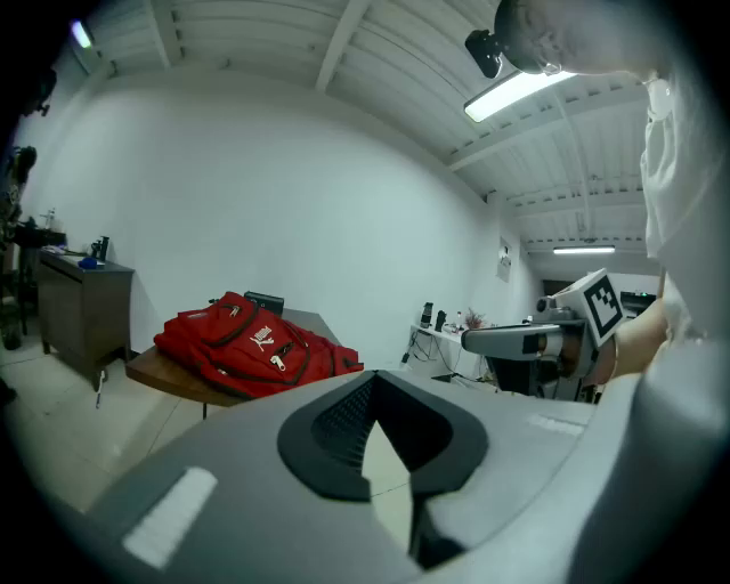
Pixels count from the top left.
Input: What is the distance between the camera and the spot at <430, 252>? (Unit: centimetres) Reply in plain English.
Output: The distance between the lens and the spot at <430, 252> is 170.4 centimetres.
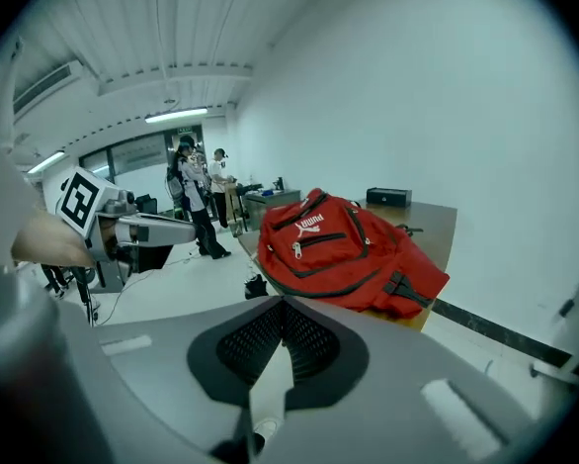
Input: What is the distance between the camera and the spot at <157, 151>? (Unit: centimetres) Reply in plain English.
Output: The distance between the lens and the spot at <157, 151> is 298.4 centimetres.
